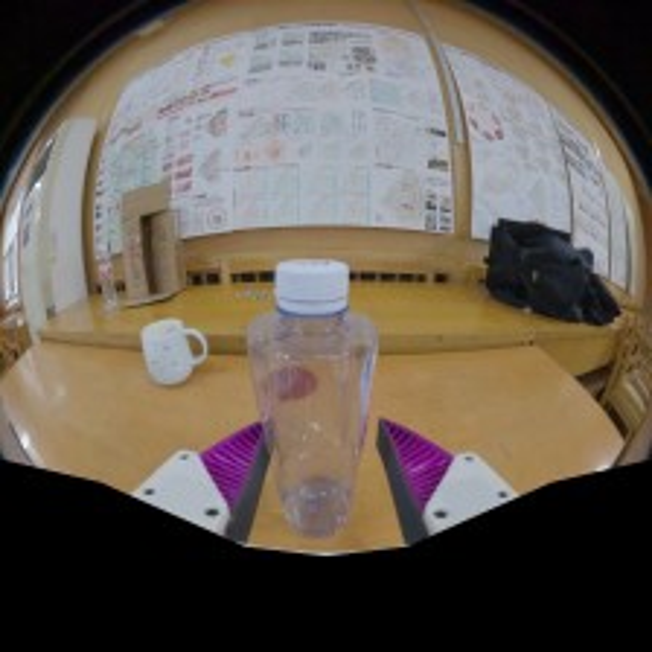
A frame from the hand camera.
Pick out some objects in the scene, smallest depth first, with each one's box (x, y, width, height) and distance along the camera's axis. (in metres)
- white mug: [140, 320, 67, 64]; 0.354 m
- cardboard box: [122, 180, 64, 126]; 0.731 m

